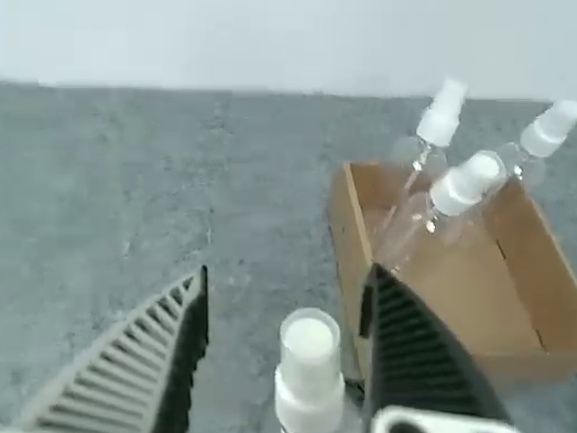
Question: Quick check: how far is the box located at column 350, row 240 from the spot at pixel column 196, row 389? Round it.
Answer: Approx. 13 cm.

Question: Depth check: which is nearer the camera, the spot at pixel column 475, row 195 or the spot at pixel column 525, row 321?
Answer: The spot at pixel column 475, row 195.

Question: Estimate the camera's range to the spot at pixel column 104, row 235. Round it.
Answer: Approx. 32 cm.

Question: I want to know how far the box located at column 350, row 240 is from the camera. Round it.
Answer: Approx. 33 cm.

